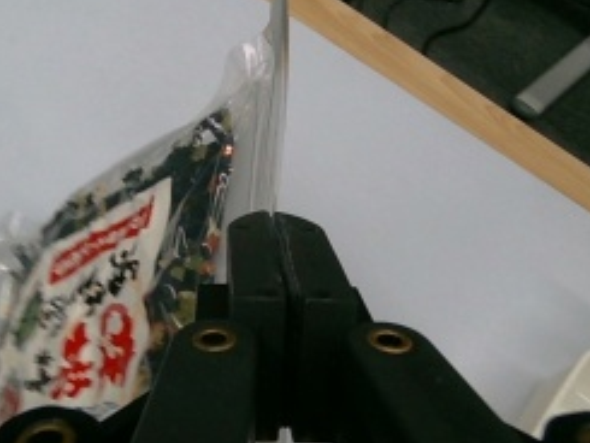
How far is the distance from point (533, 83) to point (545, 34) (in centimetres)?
19.8

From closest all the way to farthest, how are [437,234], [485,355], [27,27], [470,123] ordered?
[485,355]
[437,234]
[27,27]
[470,123]

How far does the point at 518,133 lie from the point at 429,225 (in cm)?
14.5

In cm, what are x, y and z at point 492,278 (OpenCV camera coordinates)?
(12.9, 3.8, 36.6)

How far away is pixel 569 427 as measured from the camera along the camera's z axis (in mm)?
63

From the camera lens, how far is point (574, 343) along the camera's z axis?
0.355m

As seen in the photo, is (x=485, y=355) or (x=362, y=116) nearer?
(x=485, y=355)

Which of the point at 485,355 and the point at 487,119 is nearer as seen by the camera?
the point at 485,355

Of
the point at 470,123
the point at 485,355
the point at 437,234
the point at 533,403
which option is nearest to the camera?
the point at 533,403

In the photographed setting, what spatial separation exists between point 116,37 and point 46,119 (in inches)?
3.83

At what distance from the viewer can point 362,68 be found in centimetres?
44.2

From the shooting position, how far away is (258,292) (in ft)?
0.269

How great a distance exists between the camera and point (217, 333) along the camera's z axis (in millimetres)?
73

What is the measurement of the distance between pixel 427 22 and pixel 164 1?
46.60 inches

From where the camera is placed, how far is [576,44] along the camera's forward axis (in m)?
1.537

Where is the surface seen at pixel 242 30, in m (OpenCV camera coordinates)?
(-0.046, -0.161, 0.443)

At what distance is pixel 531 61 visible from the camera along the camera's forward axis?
147.4 cm

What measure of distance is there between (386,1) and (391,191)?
1266mm

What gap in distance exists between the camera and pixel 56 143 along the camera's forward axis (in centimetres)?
35.7

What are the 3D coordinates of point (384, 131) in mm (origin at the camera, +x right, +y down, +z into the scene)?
(66, -68, 413)

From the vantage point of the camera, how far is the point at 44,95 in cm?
37.6

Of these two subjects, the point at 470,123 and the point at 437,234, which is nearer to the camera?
the point at 437,234

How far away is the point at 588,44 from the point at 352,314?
5.464ft
